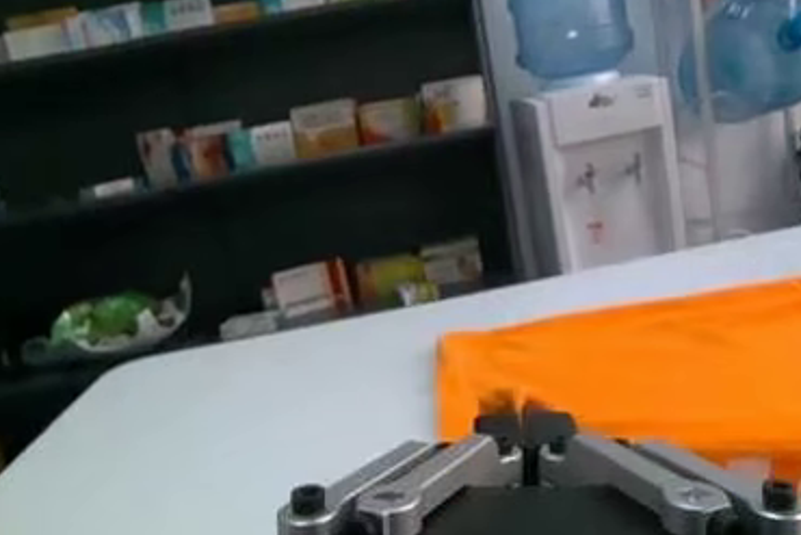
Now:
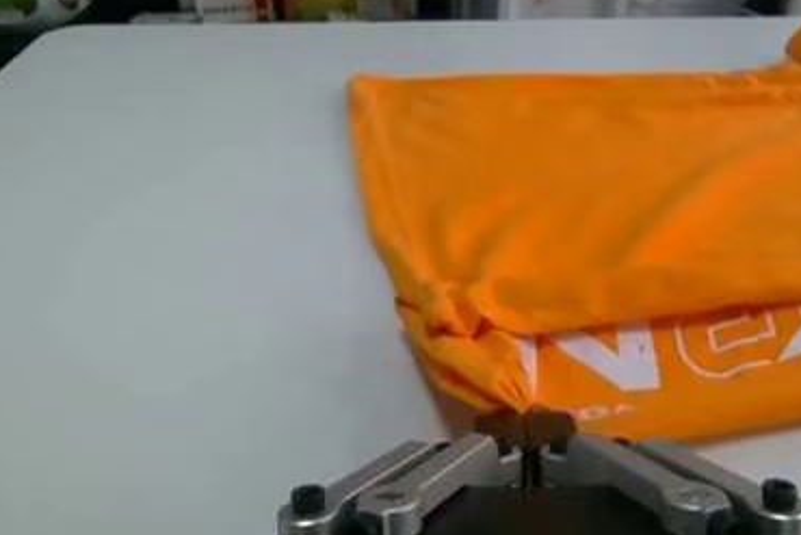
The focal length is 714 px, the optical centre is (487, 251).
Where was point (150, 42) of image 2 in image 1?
[197, 367]
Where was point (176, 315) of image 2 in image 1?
out of view
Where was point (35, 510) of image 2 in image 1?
out of view
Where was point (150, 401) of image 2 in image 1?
out of view
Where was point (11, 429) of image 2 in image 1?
out of view
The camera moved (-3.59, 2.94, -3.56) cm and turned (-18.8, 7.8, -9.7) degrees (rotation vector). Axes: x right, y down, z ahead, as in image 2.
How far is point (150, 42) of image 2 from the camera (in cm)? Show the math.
In image 1: (197, 367)
Lens distortion: small
With the camera's turn undone = (197, 367) rotated by (18.8, -7.8, 9.7) degrees = (75, 67)
Parallax in x = 75 - 150 = -75 px
Pixels from centre = 75 - 487 = -412 px
Depth = (focal length * move right - pixels from centre * move ahead) / parallax = (714 * (-3.59) - (-412) * (-3.56)) / (-75) = (-2563.26 - 1466.72) / (-75) = -4029.98 / (-75) = 53.7 cm
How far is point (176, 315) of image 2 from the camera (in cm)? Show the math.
In image 1: out of view, so can't triangulate
Depth ≈ 28.4 cm
